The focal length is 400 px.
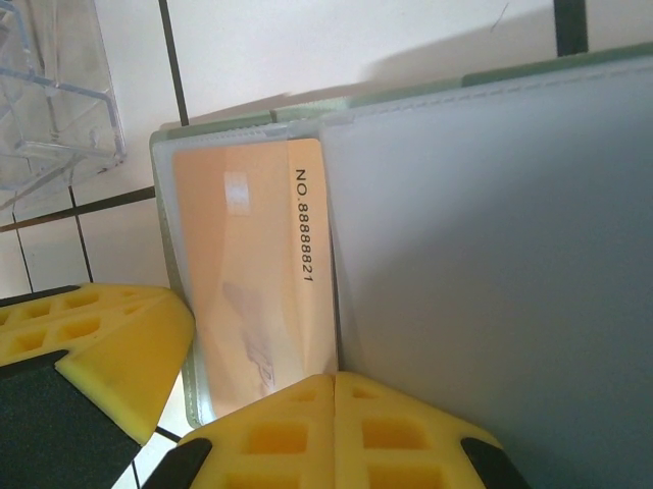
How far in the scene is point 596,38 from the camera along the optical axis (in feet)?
0.186

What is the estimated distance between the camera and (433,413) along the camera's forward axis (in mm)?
71

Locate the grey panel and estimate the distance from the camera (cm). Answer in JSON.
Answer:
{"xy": [490, 255], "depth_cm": 6.6}

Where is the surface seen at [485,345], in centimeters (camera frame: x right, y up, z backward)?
(2.7, -1.7, -6.9)

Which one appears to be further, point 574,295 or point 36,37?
point 36,37

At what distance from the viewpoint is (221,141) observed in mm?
102

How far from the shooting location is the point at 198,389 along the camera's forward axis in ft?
0.449

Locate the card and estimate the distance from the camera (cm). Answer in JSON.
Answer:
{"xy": [255, 265], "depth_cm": 10.3}

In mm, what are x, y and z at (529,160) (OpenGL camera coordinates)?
(30, 13, -60)

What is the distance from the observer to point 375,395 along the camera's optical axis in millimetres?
78

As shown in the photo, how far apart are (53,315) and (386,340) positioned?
9.8 centimetres

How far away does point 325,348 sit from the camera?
0.093 metres

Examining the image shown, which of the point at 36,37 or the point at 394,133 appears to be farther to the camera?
the point at 36,37

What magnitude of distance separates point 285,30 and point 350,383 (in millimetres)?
79

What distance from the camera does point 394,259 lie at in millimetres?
79

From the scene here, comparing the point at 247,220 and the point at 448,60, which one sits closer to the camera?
the point at 448,60

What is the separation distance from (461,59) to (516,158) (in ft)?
0.069

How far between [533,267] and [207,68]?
95 mm

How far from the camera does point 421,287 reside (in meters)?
0.076
